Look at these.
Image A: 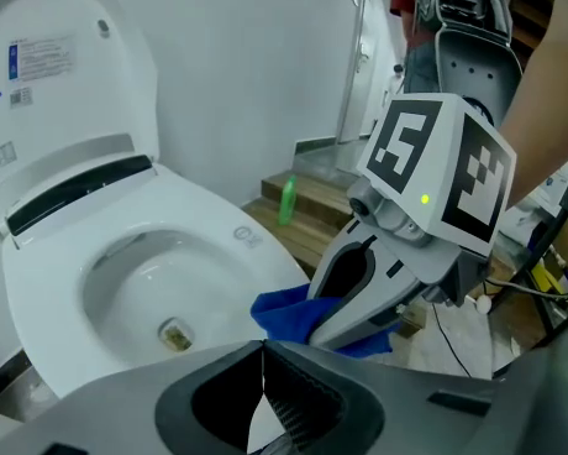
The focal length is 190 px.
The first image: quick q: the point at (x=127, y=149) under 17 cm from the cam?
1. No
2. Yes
1.

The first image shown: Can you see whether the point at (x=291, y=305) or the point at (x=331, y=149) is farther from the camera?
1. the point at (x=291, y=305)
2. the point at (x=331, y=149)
2.

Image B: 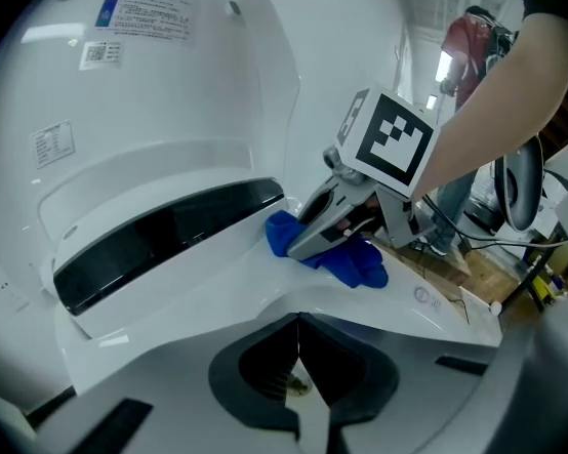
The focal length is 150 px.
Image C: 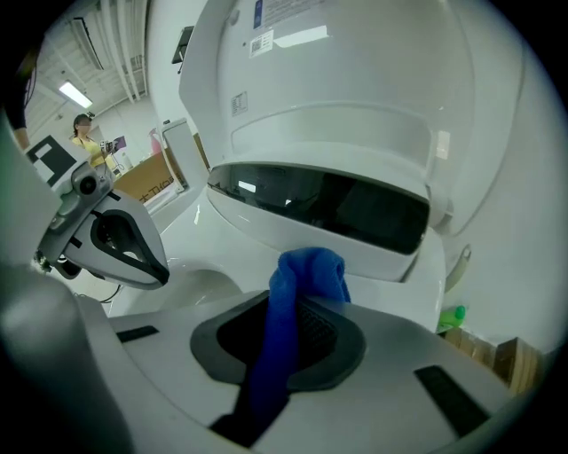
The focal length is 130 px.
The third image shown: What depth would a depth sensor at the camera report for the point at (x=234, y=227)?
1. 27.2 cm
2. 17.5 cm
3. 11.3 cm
2.

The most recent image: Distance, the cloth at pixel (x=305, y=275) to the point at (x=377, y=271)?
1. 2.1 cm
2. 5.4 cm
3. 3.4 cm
2.

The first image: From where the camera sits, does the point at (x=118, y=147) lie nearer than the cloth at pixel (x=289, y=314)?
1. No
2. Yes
1.

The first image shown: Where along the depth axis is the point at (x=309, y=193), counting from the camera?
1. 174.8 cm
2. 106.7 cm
2.

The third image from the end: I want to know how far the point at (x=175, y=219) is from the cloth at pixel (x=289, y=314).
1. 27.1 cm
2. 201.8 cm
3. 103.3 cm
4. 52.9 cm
1.

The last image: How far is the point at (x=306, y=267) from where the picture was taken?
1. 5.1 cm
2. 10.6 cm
2.

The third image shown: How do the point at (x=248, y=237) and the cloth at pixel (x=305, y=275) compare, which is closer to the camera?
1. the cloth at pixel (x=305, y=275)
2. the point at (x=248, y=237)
1.

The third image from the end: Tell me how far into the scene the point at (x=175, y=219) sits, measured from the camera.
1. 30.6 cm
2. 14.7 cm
1.

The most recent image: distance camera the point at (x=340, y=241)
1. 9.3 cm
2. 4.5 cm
1.

